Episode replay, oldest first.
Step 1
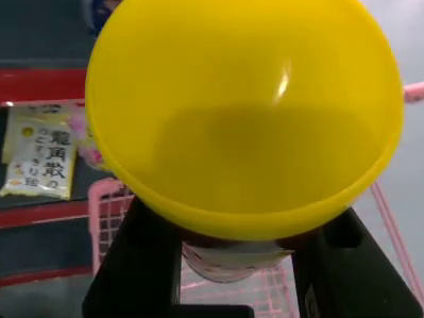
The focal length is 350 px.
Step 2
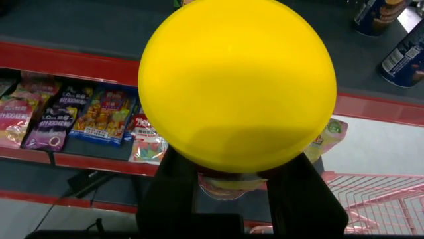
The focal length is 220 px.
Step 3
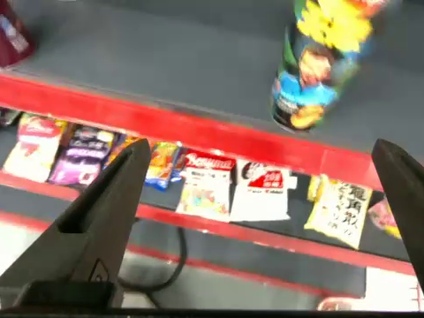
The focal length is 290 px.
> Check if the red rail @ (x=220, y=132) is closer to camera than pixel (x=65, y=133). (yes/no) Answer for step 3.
yes
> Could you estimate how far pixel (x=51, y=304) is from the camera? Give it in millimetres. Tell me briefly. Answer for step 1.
About 1047 millimeters.
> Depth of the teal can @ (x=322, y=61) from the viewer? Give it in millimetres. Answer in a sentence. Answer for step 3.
The depth is 230 millimeters.
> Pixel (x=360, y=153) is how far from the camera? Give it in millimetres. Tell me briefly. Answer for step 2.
1541 millimeters.
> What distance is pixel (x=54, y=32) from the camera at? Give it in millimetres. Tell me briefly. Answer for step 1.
About 386 millimeters from the camera.
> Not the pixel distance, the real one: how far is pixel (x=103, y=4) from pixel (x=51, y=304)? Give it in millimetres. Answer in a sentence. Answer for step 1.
My estimate is 991 millimeters.
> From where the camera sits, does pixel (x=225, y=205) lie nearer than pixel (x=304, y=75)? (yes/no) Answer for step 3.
no
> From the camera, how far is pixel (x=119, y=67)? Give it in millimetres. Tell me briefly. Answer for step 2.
About 343 millimeters from the camera.
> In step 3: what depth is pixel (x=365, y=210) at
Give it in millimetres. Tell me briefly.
669 millimeters from the camera.
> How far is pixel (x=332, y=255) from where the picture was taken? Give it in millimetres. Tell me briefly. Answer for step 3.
Maybe 671 millimeters.
